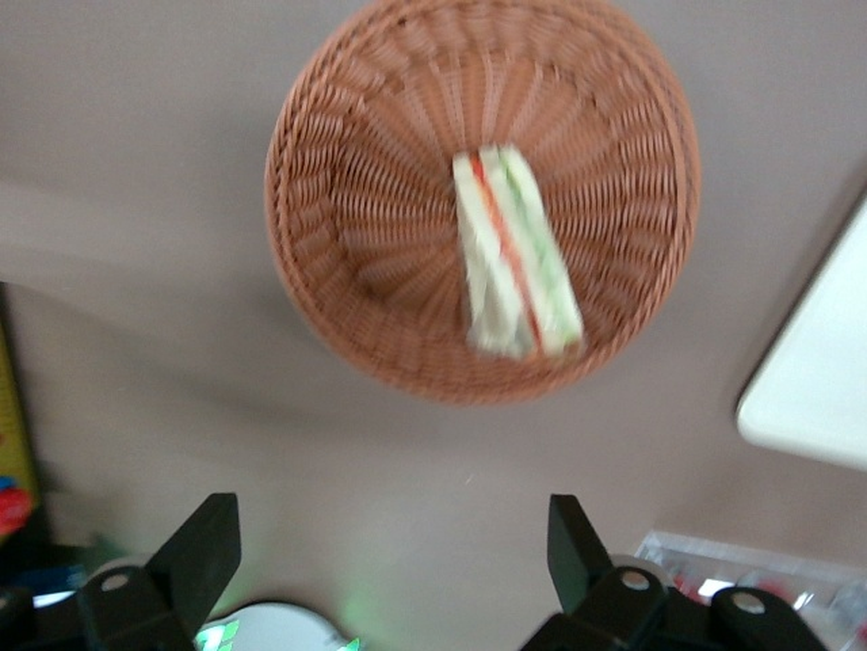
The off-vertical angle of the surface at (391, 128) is 88°.
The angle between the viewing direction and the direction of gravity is 27°.
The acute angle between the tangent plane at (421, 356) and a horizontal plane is 57°.
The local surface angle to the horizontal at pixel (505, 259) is 53°.
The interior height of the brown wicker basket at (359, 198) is 0.05 meters.
